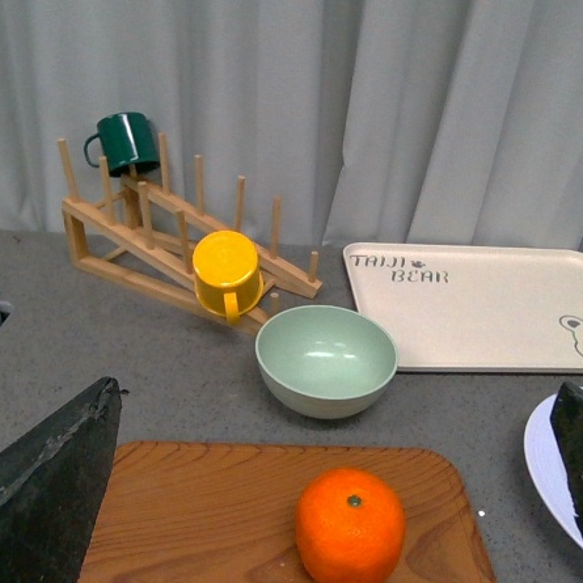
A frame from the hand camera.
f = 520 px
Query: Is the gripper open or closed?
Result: The gripper is open, with its two dark fingers far apart.
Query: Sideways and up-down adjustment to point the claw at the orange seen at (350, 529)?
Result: About 31 millimeters to the right and 214 millimeters down.
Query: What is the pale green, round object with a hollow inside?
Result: It is a bowl.
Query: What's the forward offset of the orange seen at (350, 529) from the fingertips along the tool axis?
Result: 128 millimeters in the pointing direction.
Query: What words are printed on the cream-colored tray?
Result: TAIJI BEAR
